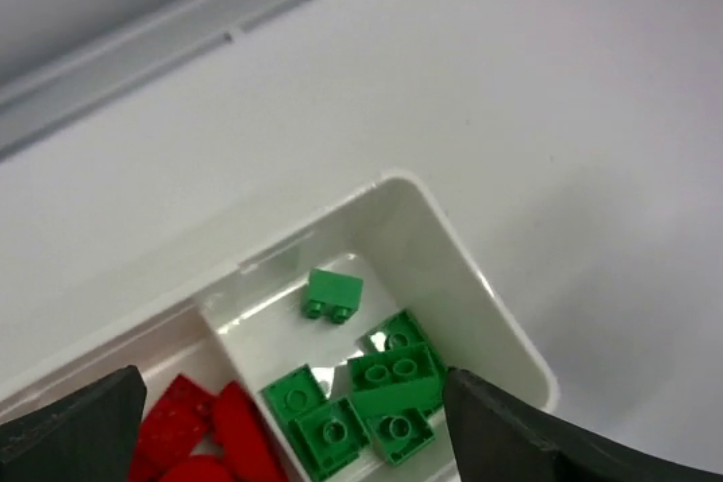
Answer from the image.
Q: Would the test x < width / 2 evaluate to true for the white rectangular plastic tray at 243,330?
A: Yes.
Q: Measured horizontally, which side edge of the photo is a shorter distance from the white rectangular plastic tray at 243,330: left or right?
A: Left.
